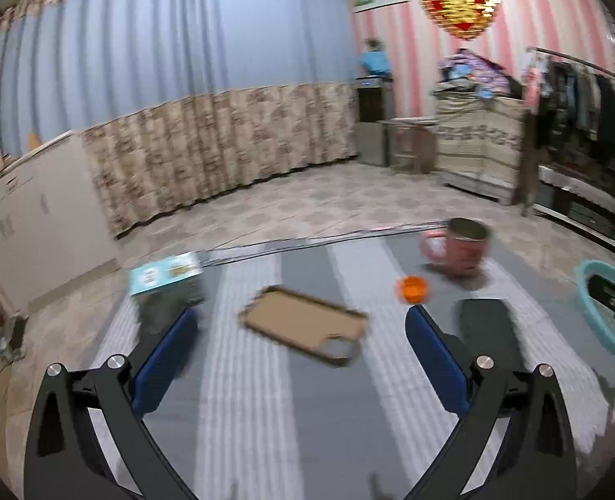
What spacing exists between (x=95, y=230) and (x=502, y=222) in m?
2.73

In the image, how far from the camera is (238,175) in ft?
7.54

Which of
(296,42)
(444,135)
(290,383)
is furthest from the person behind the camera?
(296,42)

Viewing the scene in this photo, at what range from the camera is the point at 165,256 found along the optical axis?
142.7cm

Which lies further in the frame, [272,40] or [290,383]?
[272,40]

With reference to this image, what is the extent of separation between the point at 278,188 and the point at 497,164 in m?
1.94

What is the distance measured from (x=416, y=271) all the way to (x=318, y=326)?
0.571 ft

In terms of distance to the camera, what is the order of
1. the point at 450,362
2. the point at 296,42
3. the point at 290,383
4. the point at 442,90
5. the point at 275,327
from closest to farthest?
1. the point at 450,362
2. the point at 290,383
3. the point at 275,327
4. the point at 442,90
5. the point at 296,42

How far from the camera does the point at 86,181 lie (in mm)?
1104

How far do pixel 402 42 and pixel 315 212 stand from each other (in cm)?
222.6

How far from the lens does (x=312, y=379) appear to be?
233 millimetres

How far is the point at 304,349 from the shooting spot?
10.34 inches

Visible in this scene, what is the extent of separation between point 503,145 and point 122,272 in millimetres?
2847

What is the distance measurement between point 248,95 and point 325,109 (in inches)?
35.59

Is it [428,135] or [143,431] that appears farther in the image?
[428,135]

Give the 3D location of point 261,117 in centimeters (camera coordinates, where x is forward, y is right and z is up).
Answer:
(218.7, -43.3, 126.5)

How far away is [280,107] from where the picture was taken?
225.2 centimetres

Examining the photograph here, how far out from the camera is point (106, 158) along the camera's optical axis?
1438 millimetres

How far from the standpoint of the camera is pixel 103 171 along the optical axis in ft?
4.74

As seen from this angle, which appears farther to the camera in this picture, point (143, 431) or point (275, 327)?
point (275, 327)

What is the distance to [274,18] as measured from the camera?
173.5cm

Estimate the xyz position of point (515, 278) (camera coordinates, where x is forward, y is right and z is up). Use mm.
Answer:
(304, 330, -50)

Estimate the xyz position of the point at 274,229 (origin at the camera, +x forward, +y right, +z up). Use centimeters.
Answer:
(159.9, -20.6, 12.6)
